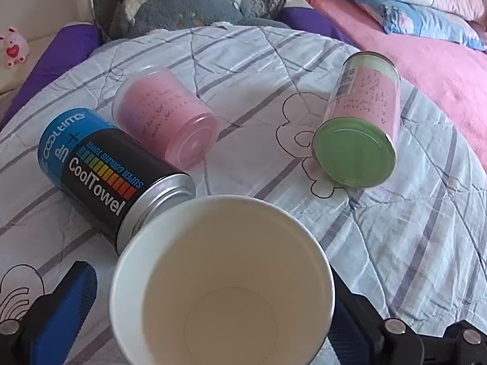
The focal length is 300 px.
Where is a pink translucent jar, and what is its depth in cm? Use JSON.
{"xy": [165, 118], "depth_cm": 21.0}
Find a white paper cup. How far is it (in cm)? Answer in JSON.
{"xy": [222, 301], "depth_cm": 11.5}
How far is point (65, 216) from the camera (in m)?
0.218
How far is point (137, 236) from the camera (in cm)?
10.3
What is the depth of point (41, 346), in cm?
6.5
